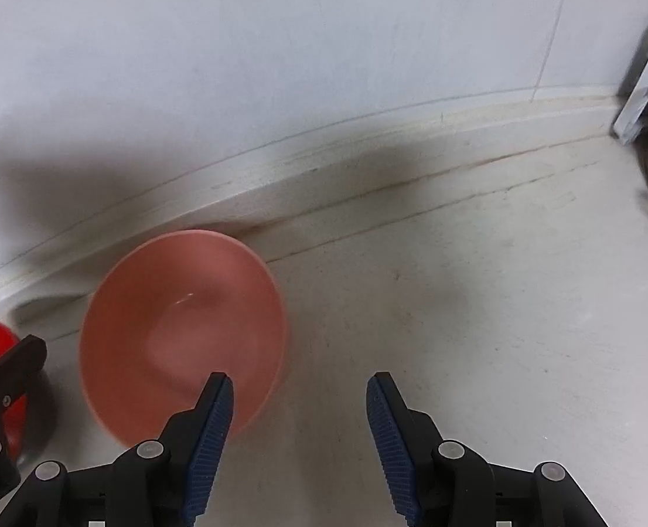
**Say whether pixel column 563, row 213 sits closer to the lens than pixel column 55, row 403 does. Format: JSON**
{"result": false}

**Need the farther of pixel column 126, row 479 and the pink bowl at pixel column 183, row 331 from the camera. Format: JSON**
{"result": "pink bowl at pixel column 183, row 331"}

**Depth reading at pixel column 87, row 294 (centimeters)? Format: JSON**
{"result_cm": 21.9}

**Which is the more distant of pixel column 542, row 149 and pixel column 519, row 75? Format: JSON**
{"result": "pixel column 542, row 149"}

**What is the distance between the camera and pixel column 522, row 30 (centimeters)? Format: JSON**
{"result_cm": 16.9}

